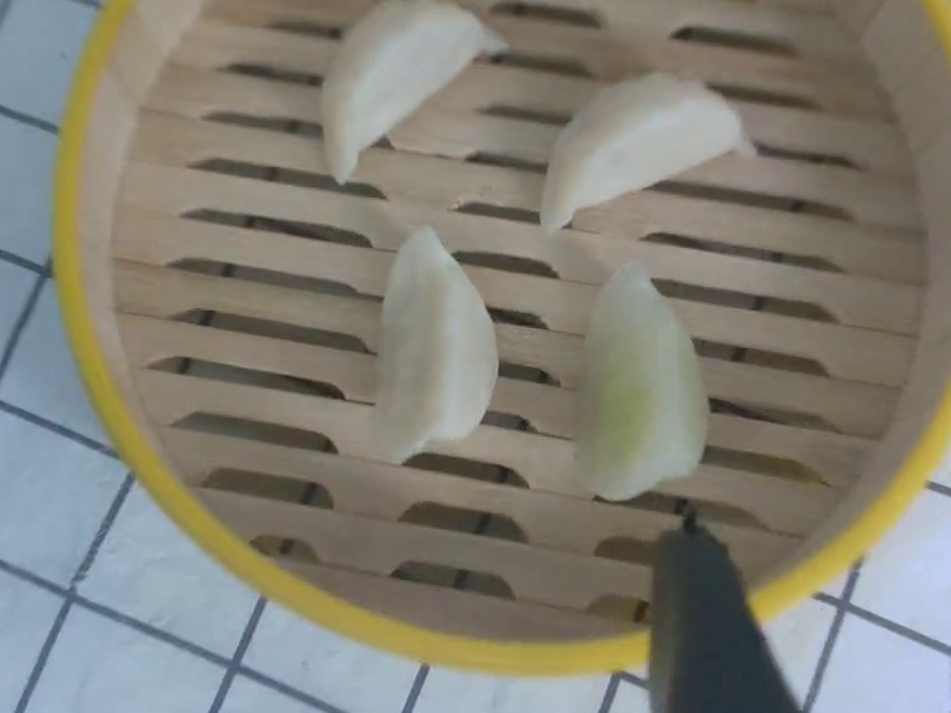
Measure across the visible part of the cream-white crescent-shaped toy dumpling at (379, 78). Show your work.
Real size: about 4.8 cm
Opposite edges: (322, 125), (463, 9)
Size in pixels = sqrt((463 - 322)^2 + (125 - 9)^2) = 183 px
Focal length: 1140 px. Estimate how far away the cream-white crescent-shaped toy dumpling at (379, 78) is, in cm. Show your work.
Distance = focal length * real size / size in pixels = 1140 * 4.8 / 183 = 29.9 cm
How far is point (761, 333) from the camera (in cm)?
29.1
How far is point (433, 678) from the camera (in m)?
0.312
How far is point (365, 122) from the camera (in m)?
0.307
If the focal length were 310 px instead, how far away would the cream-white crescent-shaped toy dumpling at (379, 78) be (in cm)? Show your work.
Distance = focal length * real size / size in pixels = 310 * 4.8 / 183 = 8.1 cm
